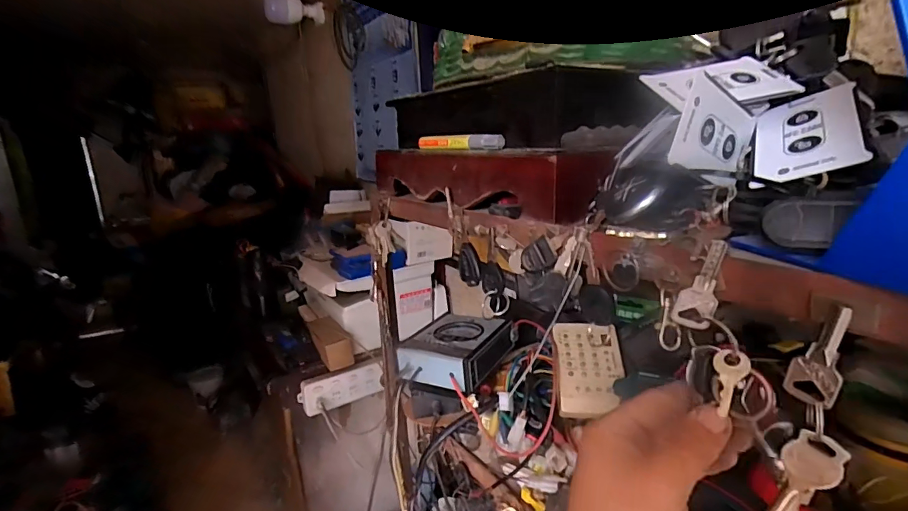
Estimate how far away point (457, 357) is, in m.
0.572
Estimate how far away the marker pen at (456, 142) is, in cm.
48.3
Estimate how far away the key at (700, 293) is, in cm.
25.4
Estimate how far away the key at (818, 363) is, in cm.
21.4
